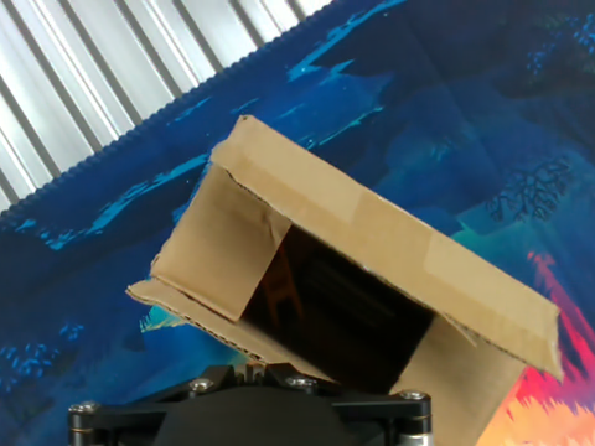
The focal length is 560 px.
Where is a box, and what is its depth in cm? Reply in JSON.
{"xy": [467, 327], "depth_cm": 28.0}
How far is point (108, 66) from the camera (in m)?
0.463
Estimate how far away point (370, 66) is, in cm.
45.9
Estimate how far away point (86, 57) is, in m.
0.463
